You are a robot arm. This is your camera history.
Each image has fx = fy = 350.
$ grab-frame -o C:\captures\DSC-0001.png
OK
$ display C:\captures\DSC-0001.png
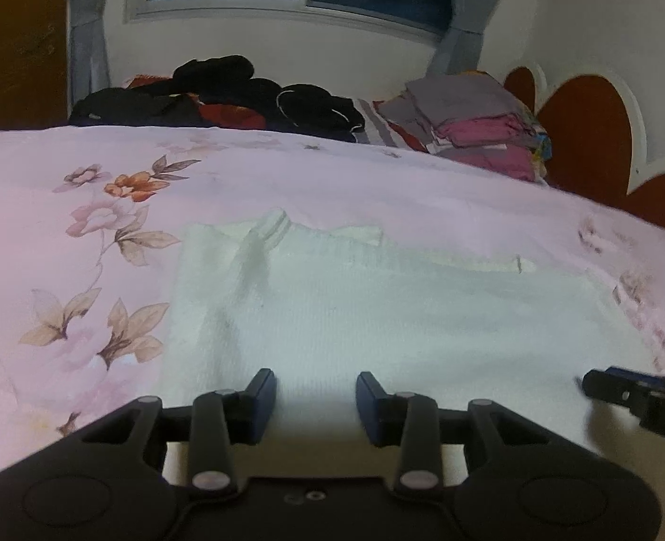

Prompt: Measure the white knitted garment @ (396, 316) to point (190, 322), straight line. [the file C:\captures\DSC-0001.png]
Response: Roughly 0.133 meters.

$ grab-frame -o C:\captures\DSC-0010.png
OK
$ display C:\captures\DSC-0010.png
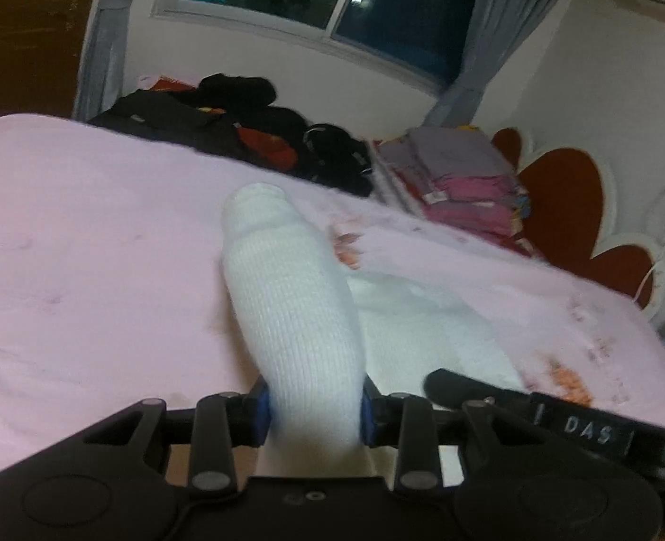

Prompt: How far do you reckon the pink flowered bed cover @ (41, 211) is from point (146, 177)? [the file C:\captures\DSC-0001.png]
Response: Roughly 0.110 meters.

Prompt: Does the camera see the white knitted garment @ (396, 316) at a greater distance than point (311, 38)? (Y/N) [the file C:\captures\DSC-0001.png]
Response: N.

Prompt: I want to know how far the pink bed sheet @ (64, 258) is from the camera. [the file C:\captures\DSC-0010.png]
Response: Roughly 0.239 meters.

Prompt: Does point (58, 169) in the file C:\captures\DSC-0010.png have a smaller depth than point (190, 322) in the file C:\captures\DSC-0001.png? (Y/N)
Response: N.

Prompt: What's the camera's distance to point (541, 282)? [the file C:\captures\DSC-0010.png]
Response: Roughly 0.624 meters.

